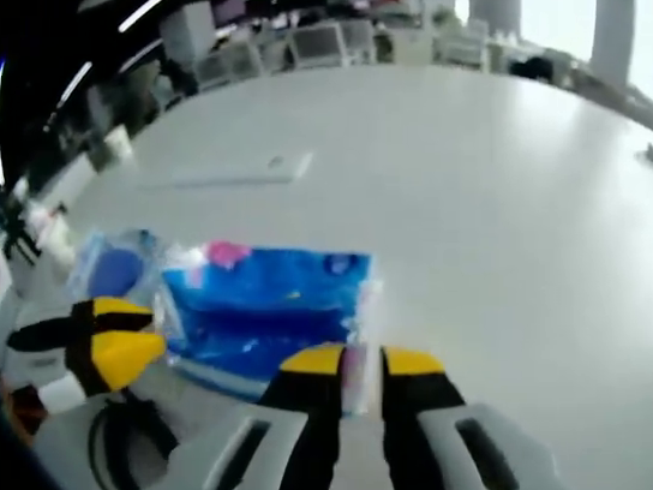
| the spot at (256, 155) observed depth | 31cm |
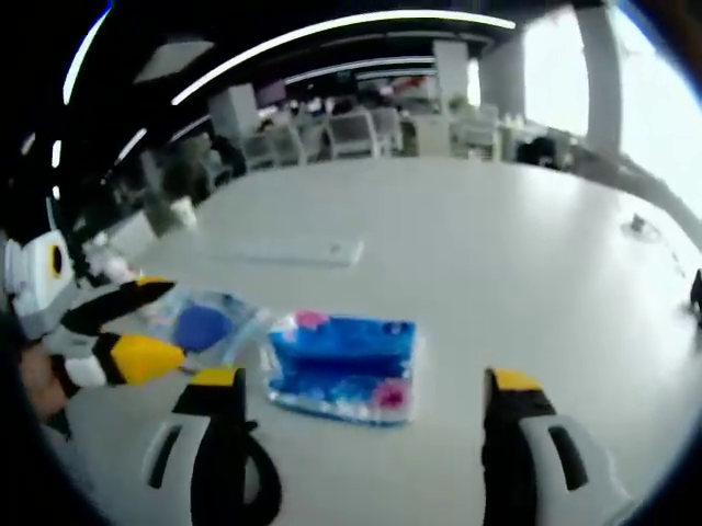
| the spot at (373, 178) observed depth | 60cm |
